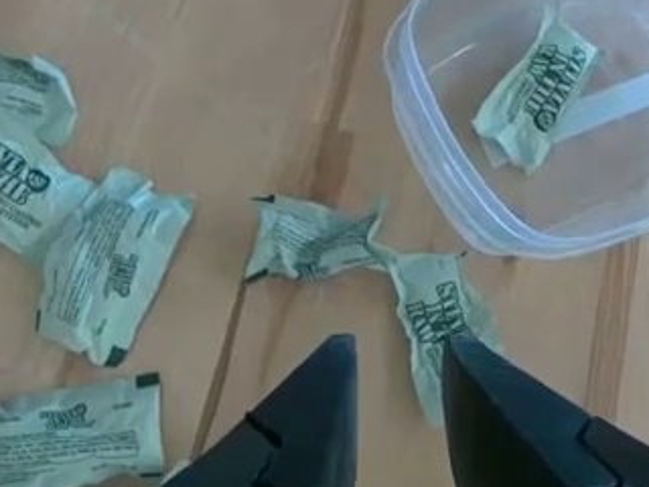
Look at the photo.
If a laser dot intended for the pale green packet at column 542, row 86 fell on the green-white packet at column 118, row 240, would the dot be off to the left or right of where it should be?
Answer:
left
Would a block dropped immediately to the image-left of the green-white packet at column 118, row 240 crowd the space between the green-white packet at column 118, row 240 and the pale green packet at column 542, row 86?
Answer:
no
